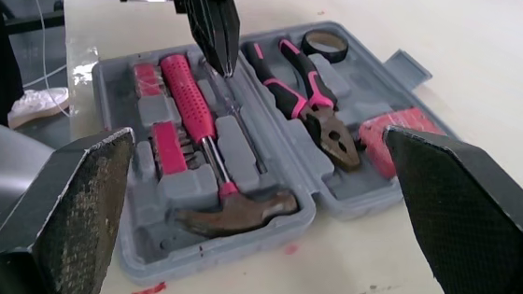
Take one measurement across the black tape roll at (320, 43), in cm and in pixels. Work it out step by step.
Real size ~ 4.3 cm
Edges: (302, 37), (346, 53)
Apparent size = sqrt((346 - 302)**2 + (53 - 37)**2) = 47 px
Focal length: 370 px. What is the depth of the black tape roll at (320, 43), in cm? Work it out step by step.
Depth = focal length * real size / apparent size = 370 * 4.3 / 47 = 33.9 cm
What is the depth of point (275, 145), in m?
0.253
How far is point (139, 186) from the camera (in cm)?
23.9
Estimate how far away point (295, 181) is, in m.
0.233
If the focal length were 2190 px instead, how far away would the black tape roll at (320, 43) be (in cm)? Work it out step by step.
Depth = focal length * real size / apparent size = 2190 * 4.3 / 47 = 200.4 cm
